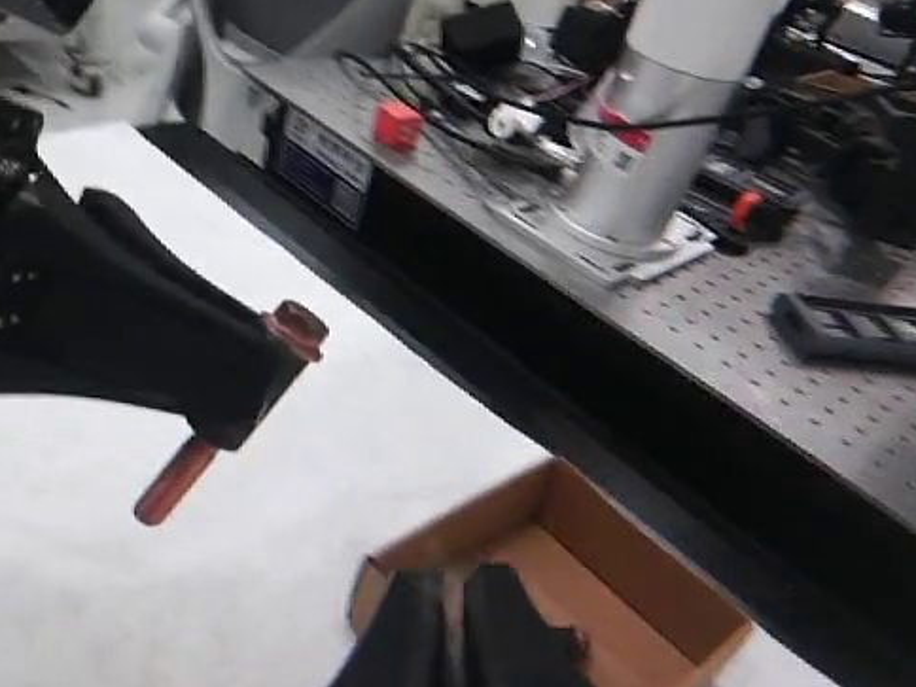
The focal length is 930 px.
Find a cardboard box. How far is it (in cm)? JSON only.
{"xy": [597, 576], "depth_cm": 55.5}
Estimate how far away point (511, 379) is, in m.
0.70
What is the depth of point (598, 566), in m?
0.55
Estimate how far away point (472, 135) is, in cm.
84.6
